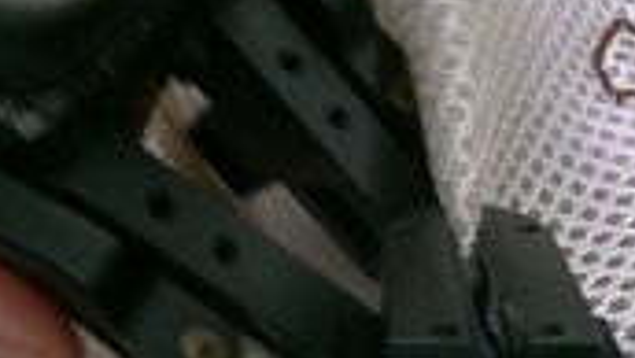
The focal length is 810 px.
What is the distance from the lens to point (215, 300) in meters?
0.083

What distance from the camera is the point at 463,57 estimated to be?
13.2 cm

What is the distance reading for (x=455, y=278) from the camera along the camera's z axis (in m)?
0.105

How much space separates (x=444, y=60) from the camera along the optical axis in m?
0.131

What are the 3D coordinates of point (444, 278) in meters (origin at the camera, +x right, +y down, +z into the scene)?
(0.017, 0.013, 0.105)

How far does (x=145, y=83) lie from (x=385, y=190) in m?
0.032

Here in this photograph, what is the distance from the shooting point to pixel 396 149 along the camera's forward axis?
110mm

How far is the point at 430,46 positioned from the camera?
0.435ft

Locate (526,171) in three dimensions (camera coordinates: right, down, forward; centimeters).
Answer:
(3.7, -0.1, 14.1)

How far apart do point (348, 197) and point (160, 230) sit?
0.095 ft

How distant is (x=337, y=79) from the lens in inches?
3.79

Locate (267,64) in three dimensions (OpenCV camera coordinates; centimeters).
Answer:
(-0.5, -1.3, 9.2)

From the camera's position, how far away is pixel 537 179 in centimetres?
14.0

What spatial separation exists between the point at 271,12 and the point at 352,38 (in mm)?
11

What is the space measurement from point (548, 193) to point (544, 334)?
5.1 centimetres

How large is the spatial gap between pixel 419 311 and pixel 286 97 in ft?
0.100

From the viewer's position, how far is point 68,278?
0.076m
